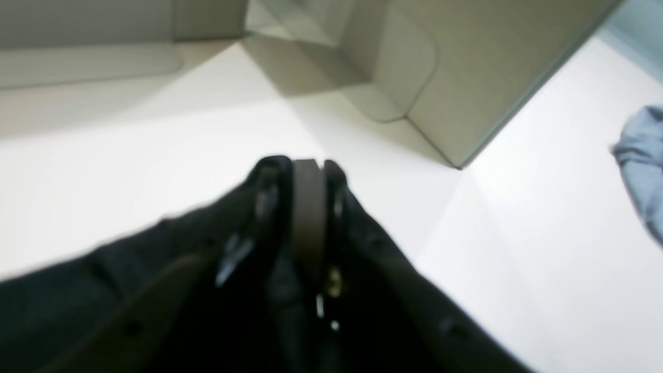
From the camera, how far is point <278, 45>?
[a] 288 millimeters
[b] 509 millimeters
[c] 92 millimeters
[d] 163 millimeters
b
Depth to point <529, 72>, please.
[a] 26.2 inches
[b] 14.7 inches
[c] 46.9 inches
b
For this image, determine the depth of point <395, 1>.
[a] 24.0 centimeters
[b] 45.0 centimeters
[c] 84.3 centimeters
b
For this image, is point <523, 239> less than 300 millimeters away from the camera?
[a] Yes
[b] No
b
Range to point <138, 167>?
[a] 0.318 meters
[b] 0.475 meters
a
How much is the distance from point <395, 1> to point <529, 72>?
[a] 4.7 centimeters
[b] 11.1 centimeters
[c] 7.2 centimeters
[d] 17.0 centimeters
d
